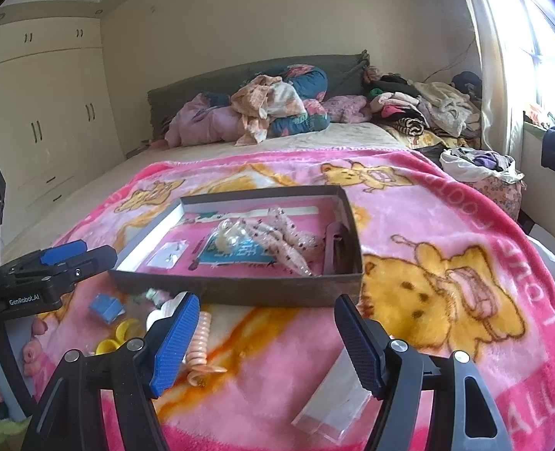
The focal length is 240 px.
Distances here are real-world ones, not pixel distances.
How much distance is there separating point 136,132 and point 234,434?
10.006ft

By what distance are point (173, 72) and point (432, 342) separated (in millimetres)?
2769

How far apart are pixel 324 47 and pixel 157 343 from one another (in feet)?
7.855

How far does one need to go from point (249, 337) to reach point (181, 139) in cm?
161.1

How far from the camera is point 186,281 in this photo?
21.7 centimetres

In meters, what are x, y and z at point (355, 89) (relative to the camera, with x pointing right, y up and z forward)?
(0.661, 1.134, 1.667)

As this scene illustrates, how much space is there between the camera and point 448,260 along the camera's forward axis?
0.246m

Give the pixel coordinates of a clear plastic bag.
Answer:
(334, 401)

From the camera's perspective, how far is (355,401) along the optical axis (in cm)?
11.8

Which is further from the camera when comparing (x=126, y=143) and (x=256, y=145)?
(x=126, y=143)

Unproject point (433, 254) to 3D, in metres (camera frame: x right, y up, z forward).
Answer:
(0.201, -0.034, 0.255)

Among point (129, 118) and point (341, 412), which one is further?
point (129, 118)

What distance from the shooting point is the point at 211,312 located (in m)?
0.224

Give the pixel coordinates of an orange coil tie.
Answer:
(199, 343)

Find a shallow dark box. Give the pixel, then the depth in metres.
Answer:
[230, 290], 0.215 metres

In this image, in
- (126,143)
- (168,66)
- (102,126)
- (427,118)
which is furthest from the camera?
(126,143)

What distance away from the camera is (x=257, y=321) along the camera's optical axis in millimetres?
211

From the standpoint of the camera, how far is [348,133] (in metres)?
1.114

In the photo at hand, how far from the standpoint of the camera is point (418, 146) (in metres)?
1.272

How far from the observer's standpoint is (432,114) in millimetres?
1219
